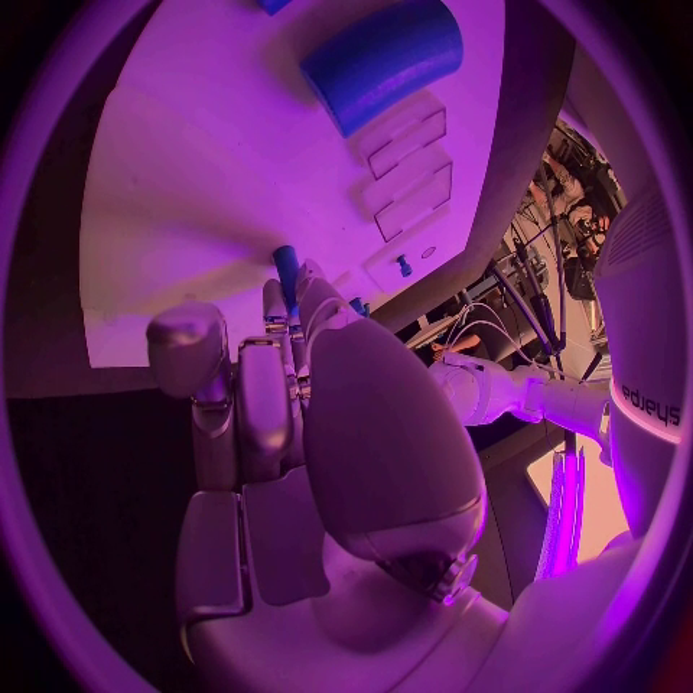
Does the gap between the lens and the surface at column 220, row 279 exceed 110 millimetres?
yes
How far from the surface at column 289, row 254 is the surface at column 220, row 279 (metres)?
Approximately 0.061 metres.
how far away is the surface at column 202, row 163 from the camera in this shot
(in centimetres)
The camera is 6.5 centimetres from the surface at column 202, row 163.
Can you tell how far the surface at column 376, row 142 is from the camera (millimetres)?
91 millimetres.
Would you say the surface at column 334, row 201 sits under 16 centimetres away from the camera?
yes
